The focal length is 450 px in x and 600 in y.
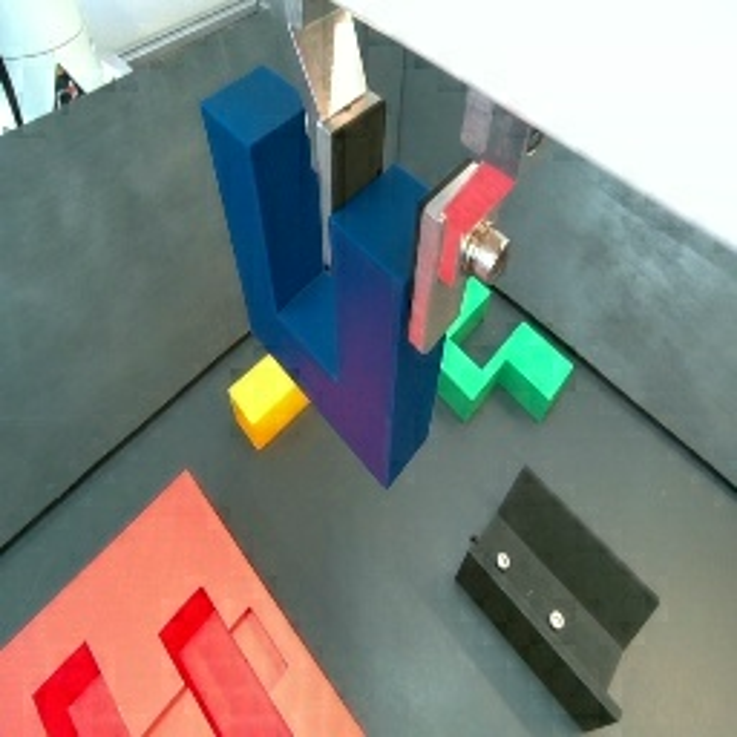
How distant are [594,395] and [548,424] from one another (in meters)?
0.062

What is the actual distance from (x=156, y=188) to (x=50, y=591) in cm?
27.3

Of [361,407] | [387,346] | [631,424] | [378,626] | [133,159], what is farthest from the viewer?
[631,424]

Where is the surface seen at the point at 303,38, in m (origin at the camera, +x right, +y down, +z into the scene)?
(-0.015, -0.069, 0.123)

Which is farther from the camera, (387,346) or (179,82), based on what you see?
(179,82)

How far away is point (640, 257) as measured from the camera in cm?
42.0

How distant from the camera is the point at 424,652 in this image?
1.132ft

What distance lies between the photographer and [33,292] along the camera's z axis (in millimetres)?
368

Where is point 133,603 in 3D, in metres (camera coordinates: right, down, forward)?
(-0.152, 0.117, 0.301)

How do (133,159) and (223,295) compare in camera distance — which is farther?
(223,295)

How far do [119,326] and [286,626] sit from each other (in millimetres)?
254

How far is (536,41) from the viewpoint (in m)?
0.069

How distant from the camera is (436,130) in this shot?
0.518 m

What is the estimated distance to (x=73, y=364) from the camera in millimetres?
385

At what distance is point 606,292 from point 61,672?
51.1cm

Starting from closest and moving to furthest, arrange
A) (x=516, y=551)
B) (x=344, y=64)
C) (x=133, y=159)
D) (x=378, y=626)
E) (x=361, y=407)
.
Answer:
(x=344, y=64), (x=361, y=407), (x=378, y=626), (x=516, y=551), (x=133, y=159)

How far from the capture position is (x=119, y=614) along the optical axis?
0.298 m

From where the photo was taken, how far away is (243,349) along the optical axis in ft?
1.549

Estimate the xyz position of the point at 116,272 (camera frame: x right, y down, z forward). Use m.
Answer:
(-0.218, -0.067, 0.402)

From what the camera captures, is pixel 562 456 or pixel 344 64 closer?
pixel 344 64

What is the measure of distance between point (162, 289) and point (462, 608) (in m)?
0.341

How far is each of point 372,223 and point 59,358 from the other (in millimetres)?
351

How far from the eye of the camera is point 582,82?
0.066 m
